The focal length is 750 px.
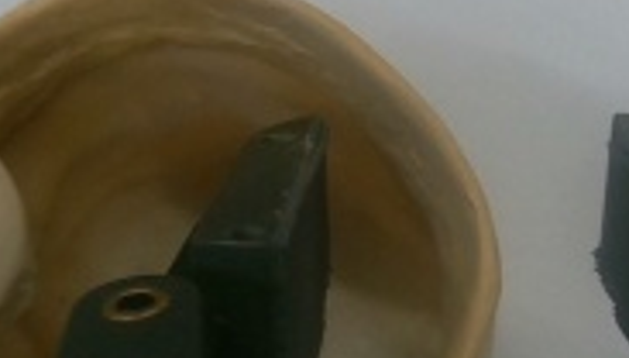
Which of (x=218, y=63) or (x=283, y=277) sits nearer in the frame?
(x=283, y=277)

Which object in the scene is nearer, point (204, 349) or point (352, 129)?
point (204, 349)

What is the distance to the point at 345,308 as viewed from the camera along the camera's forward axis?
15.8cm

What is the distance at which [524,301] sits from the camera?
0.15 m

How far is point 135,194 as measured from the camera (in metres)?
0.15

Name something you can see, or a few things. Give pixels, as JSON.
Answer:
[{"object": "round tan cup", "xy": [427, 184]}]

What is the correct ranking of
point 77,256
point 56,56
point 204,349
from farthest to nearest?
point 77,256, point 56,56, point 204,349

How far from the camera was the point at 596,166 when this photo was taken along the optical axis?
0.543 ft

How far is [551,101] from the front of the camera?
0.571 ft

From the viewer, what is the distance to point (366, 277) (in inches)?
6.26

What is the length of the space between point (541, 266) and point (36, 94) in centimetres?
10.4

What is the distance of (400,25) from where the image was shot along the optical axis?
19.0 centimetres

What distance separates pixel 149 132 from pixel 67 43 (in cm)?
2.6

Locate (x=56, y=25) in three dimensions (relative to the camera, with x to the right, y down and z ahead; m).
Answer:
(-0.038, -0.023, 0.118)

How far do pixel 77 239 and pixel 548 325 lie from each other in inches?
3.72

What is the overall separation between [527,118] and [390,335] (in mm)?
62

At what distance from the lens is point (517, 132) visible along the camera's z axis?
0.17 m

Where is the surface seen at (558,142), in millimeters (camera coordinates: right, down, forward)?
(57, -8, 169)
